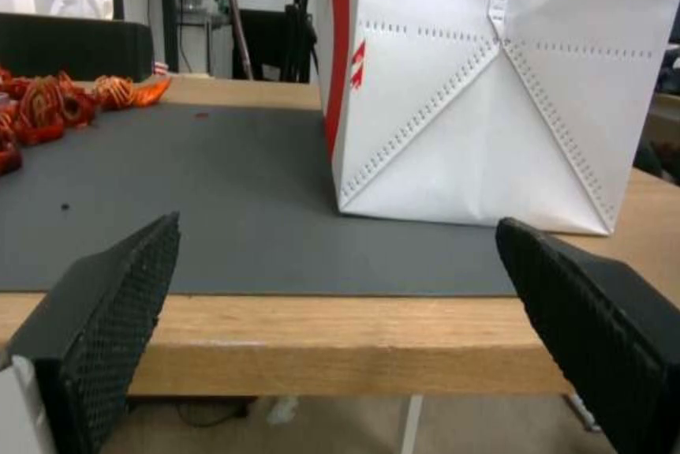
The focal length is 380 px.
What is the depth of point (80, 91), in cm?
43.7
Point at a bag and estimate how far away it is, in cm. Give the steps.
Position in the image: (491, 81)
Edge pixels: (346, 64), (656, 80)
Apparent size = sqrt((656 - 346)^2 + (80 - 64)^2) = 310 px
True size: about 19.5 cm
Depth = focal length * true size / apparent size = 380 * 19.5 / 310 = 23.9 cm
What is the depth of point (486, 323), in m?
0.179
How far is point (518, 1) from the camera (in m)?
0.229
